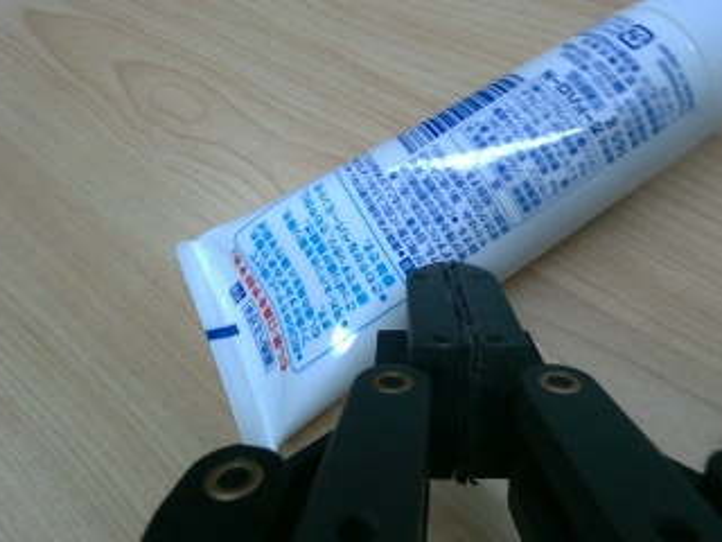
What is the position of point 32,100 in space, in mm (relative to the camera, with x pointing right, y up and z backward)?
(-115, 60, -183)

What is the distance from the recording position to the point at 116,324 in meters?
0.139

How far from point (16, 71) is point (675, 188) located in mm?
227

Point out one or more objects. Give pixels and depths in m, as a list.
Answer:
- toothpaste tube (470,215): 0.113 m

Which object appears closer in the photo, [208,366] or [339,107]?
[208,366]

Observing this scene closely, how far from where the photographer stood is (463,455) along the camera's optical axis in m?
0.079

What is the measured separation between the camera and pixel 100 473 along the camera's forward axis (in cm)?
12.3

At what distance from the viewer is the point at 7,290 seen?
150mm

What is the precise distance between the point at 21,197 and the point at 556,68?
164 millimetres

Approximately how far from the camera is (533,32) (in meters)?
0.159

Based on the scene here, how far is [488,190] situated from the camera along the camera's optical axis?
0.368ft

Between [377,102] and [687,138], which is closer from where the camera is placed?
[687,138]

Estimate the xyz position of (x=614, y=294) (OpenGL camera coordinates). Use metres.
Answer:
(0.064, -0.006, -0.119)

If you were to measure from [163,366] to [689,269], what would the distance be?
5.43 inches

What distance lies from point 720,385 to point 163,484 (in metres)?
0.132

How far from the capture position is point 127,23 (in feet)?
0.634

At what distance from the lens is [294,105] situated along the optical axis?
162 millimetres

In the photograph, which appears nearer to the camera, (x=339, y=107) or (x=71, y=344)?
(x=71, y=344)
